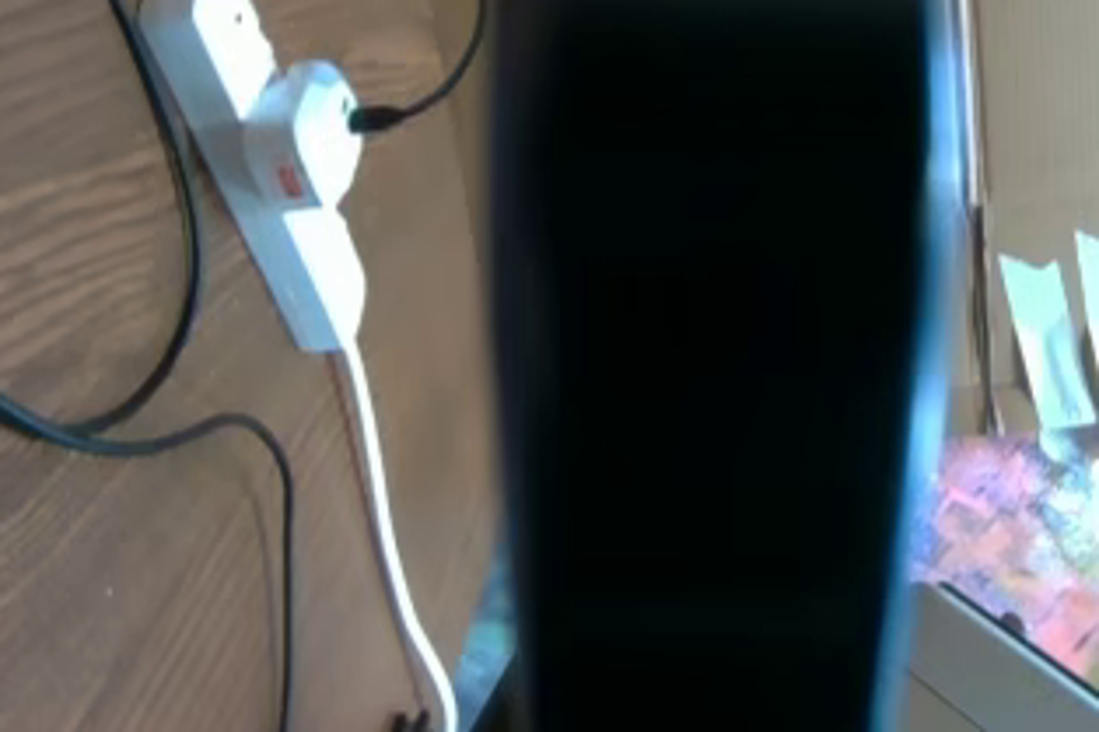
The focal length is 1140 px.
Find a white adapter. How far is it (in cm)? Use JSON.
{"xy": [271, 117], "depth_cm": 48.7}
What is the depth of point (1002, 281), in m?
1.031
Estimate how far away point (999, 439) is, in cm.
107.7
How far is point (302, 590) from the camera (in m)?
0.546
